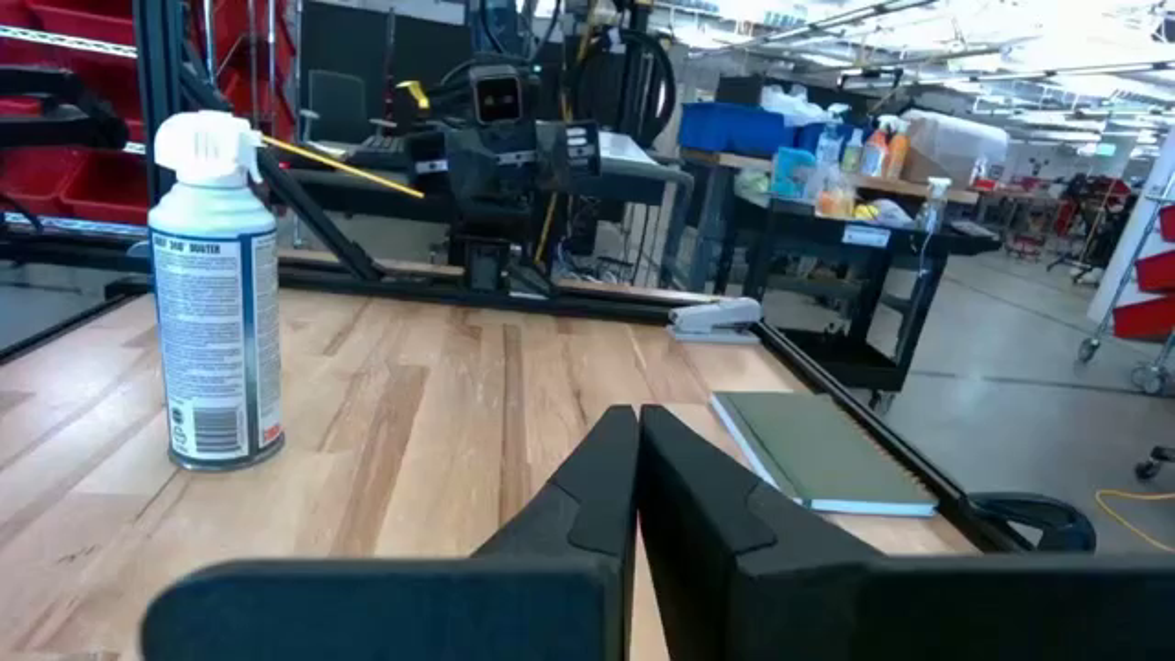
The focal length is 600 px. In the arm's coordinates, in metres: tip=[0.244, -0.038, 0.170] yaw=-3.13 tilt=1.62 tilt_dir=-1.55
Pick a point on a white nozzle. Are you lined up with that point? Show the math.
White nozzle: at (206, 140)
Where the gripper would land if lowered vertically: below the picture
Error right in the picture ≈ -0.227 m
Error up in the picture ≈ 0.249 m
Picture right, in the arm's axes = (cos(yaw), sin(yaw)) = (cos(-3.13), sin(-3.13)) = (-1.000, -0.012)
Picture up, in the arm's axes = (-sin(yaw), cos(yaw)) = (0.012, -1.000)
Move = error right × picture right + error up × picture up = -0.227 × (-1.000, -0.012) + 0.249 × (0.012, -1.000) = (0.230, -0.246) m
New position = tip + move = (0.244, -0.038) + (0.230, -0.246) = (0.474, -0.284) m
Length of the move = √(0.230² + (-0.246)²) = 0.337 m
Lined up (within 0.02 m)? 0.337 ≥ 0.02, so no
